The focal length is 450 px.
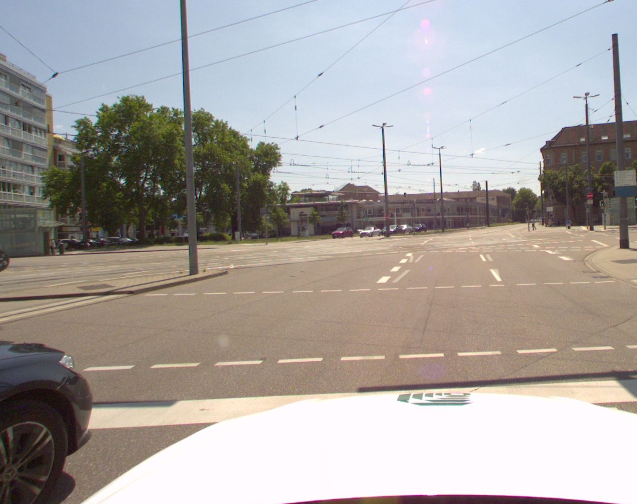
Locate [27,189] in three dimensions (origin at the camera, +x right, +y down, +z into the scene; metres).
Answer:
(-36.35, -8.34, 69.01)

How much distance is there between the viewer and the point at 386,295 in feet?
33.0

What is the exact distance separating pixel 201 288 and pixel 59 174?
5899 centimetres

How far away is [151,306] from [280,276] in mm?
5390

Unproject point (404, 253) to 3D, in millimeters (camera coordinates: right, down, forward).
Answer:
(4444, 108, 22481)

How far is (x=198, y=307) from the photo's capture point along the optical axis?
388 inches

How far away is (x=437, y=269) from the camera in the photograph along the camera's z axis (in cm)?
1511

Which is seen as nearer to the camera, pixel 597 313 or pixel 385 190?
pixel 597 313

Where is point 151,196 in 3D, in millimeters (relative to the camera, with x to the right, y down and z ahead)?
(-20889, -7337, 65804)

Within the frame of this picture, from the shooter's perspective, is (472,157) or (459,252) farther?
(472,157)

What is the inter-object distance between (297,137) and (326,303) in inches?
525

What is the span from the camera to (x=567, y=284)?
391 inches

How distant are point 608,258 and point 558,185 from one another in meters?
62.3

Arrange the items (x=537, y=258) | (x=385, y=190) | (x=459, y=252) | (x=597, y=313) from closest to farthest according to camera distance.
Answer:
(x=597, y=313) < (x=537, y=258) < (x=459, y=252) < (x=385, y=190)

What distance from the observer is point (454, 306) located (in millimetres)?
8138

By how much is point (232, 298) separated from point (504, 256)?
490 inches

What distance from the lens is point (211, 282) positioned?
14.5 metres

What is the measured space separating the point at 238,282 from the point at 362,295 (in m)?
5.01

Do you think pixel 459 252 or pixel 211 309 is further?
pixel 459 252

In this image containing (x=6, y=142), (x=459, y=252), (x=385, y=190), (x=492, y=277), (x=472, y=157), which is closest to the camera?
(x=492, y=277)

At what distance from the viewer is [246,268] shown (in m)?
18.8

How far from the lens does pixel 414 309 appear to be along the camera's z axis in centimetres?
807

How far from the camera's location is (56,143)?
260ft
